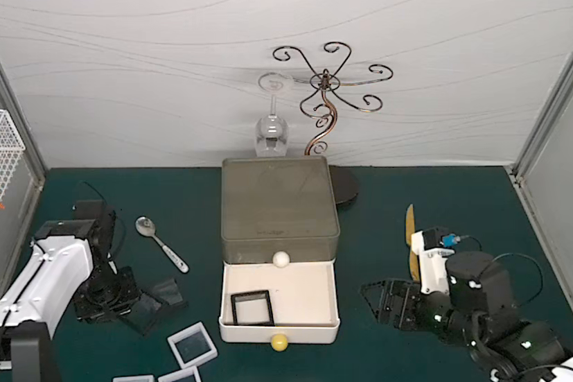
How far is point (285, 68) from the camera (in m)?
0.983
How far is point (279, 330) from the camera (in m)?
0.843
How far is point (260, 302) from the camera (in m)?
0.907
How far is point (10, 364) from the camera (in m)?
0.505
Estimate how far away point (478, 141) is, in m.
1.208
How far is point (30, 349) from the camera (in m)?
0.464
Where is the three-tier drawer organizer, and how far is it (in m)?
(280, 234), 0.853 m
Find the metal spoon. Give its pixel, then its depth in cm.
(143, 224), 110.9 cm
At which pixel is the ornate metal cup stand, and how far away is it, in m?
(318, 105), 0.869 m
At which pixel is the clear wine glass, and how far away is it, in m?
(271, 131), 0.971 m
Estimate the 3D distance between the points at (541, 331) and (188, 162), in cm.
86.1
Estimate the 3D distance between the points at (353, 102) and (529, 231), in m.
0.552
